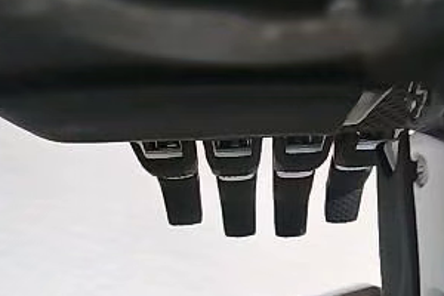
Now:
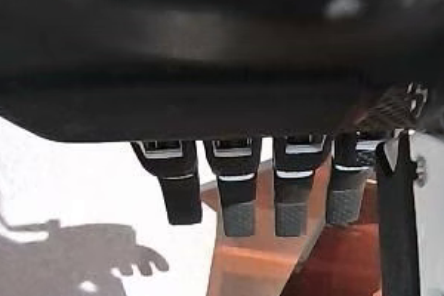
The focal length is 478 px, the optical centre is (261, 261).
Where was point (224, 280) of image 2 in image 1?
out of view
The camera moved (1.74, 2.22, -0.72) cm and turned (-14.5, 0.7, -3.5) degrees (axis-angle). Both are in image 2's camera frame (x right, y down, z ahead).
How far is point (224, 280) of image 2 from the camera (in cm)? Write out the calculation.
Same point in image 1: out of view, so can't triangulate
Depth ~ 64.7 cm
